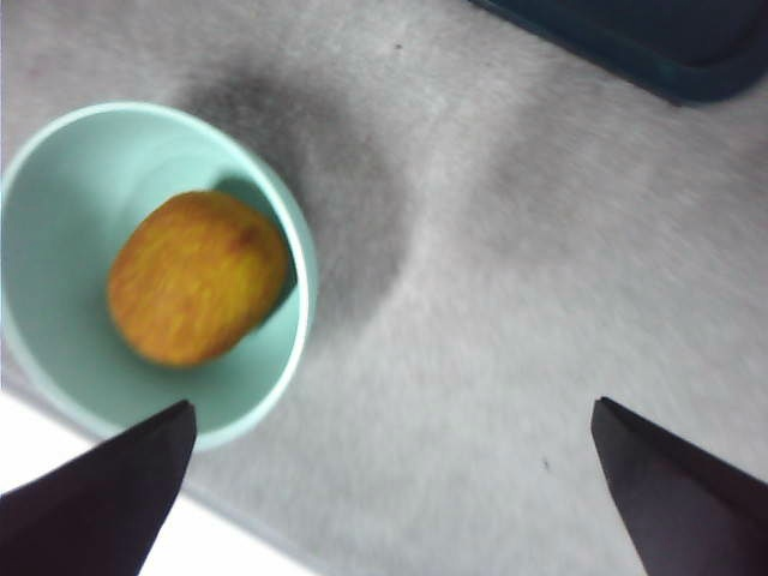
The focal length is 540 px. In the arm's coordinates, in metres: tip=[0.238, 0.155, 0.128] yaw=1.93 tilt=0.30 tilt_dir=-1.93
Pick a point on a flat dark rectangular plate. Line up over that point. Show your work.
Flat dark rectangular plate: pixel (654, 41)
Where the gripper would land: (452, 314)
Error right in the image ≈ 0.067 m
Error up in the image ≈ 0.103 m
Image right, in the arm's axes = (cos(yaw), sin(yaw)) = (cos(1.93), sin(1.93)) = (-0.352, 0.936)
Image up, in the arm's axes = (-sin(yaw), cos(yaw)) = (-0.936, -0.352)
Move = error right * image right + error up * image up = 0.067 * (-0.352, 0.936) + 0.103 * (-0.936, -0.352) = (-0.120, 0.026) m
Target = tip + move = (0.238, 0.155) + (-0.120, 0.026) = (0.118, 0.181) m
Distance to move = sqrt((-0.120)^2 + 0.026^2) = 0.123 m
Lined up before the move (within 0.02 m)? 0.123 >= 0.02, so no
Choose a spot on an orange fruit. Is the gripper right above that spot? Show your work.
Orange fruit: pixel (195, 276)
Where the gripper would land: (452, 314)
Error right in the image ≈ -0.088 m
Error up in the image ≈ 0.019 m
Image right, in the arm's axes = (cos(yaw), sin(yaw)) = (cos(1.93), sin(1.93)) = (-0.352, 0.936)
Image up, in the arm's axes = (-sin(yaw), cos(yaw)) = (-0.936, -0.352)
Move = error right * image right + error up * image up = -0.088 * (-0.352, 0.936) + 0.019 * (-0.936, -0.352) = (0.013, -0.089) m
Target = tip + move = (0.238, 0.155) + (0.013, -0.089) = (0.251, 0.066) m
Distance to move = sqrt(0.013^2 + (-0.089)^2) = 0.090 m
Lined up (within 0.02 m)? 0.090 >= 0.02, so no
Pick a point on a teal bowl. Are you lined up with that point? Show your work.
Teal bowl: pixel (72, 157)
Where the gripper would land: (452, 314)
Error right in the image ≈ -0.131 m
Error up in the image ≈ 0.060 m
Image right, in the arm's axes = (cos(yaw), sin(yaw)) = (cos(1.93), sin(1.93)) = (-0.352, 0.936)
Image up, in the arm's axes = (-sin(yaw), cos(yaw)) = (-0.936, -0.352)
Move = error right * image right + error up * image up = -0.131 * (-0.352, 0.936) + 0.060 * (-0.936, -0.352) = (-0.010, -0.144) m
Target = tip + move = (0.238, 0.155) + (-0.010, -0.144) = (0.228, 0.011) m
Distance to move = sqrt((-0.010)^2 + (-0.144)^2) = 0.144 m
Lined up (within 0.02 m)? 0.144 >= 0.02, so no
